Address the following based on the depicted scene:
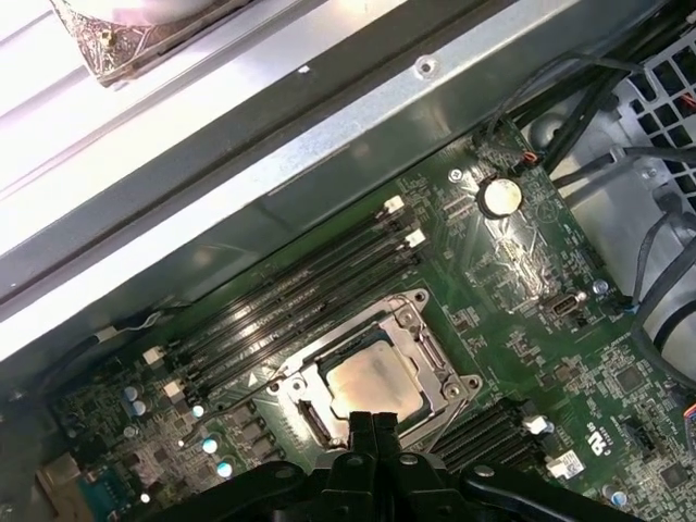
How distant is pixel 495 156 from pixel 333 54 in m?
0.17

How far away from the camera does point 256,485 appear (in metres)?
0.10

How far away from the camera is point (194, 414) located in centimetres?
23.2

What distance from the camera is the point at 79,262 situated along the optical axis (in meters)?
0.09

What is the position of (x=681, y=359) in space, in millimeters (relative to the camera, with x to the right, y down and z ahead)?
(195, 54, 248)

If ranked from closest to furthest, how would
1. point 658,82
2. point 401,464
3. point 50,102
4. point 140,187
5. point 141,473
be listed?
point 140,187, point 401,464, point 658,82, point 141,473, point 50,102

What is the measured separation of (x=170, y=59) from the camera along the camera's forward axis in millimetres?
264

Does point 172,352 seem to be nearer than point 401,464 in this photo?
No

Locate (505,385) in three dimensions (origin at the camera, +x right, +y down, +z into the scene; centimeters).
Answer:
(8.8, 6.6, 23.6)

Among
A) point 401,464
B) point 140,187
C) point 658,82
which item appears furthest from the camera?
point 658,82

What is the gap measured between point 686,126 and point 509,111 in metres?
0.09

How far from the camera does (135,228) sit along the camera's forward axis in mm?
90

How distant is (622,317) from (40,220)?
1.137ft

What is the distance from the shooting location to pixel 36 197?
0.26 meters

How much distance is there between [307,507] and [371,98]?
97 mm

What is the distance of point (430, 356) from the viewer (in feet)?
0.76

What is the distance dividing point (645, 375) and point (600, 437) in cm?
4.2

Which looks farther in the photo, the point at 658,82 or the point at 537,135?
the point at 537,135

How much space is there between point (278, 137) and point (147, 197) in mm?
30

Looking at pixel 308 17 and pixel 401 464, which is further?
pixel 308 17

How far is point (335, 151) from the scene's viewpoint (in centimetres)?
9.1

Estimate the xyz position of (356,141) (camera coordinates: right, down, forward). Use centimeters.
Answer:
(0.2, -2.7, 9.3)

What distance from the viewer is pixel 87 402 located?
239 mm
